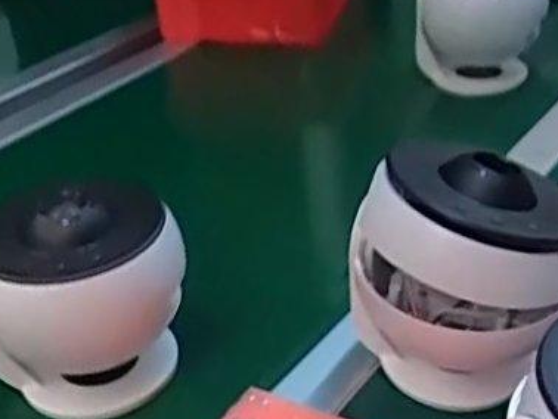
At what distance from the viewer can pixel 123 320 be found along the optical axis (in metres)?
0.500

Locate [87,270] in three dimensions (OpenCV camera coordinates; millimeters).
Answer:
(-96, 31, 445)

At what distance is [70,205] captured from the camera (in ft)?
1.578

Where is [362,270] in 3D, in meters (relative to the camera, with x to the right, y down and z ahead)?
(0.044, 0.032, 0.460)

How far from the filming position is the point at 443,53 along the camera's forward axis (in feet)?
2.920

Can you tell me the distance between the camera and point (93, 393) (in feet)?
1.663

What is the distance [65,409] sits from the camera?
503 millimetres

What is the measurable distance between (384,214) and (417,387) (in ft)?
0.390

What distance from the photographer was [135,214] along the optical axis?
0.497m

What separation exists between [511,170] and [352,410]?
197mm

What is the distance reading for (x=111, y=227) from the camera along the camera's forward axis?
48.2cm

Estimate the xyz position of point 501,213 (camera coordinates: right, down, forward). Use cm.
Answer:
(10.3, 0.2, 40.4)

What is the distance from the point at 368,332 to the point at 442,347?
0.236 feet

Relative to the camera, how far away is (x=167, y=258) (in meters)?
0.504

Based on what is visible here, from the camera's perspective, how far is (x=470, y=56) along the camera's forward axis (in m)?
0.865

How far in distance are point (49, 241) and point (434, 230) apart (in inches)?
7.98

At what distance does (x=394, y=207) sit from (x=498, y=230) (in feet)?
0.165

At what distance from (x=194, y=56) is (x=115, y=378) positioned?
2.111ft
